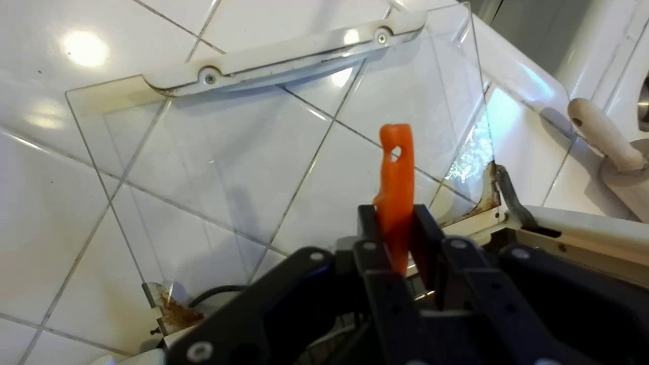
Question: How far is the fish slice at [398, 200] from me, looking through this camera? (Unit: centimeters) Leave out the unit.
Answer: 15.9

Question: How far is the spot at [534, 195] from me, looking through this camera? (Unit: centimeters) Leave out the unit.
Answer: 35.8

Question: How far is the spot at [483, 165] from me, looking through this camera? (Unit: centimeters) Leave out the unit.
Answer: 33.4

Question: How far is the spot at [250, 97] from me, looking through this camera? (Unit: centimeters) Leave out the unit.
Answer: 27.0

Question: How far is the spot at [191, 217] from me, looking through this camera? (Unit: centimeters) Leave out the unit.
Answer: 26.6

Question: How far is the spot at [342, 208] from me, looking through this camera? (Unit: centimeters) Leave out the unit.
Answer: 29.7

